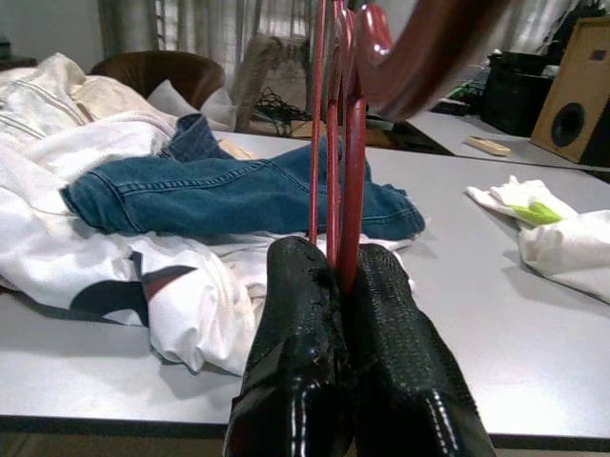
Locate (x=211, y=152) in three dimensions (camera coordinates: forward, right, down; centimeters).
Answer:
(49.5, -11.4, -9.3)

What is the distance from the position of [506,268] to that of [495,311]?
0.325 feet

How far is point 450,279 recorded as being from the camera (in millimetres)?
419

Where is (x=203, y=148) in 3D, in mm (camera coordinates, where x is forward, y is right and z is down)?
(484, -121, -97)

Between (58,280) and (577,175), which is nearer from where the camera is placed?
(58,280)

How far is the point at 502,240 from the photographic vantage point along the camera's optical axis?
1.705 feet

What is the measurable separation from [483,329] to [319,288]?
33.6 centimetres

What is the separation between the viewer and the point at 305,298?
0.219 ft

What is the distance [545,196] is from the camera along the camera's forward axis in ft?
2.080

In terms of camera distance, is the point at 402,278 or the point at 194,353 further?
the point at 194,353

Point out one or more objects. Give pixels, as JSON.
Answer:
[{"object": "red bars", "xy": [335, 125]}]

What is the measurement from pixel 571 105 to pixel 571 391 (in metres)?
0.952

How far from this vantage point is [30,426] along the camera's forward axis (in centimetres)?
23.5

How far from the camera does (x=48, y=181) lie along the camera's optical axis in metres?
0.336

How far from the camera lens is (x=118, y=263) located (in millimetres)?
289

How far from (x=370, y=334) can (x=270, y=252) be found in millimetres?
32

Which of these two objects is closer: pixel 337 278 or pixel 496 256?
pixel 337 278

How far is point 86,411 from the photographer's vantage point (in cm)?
24.0
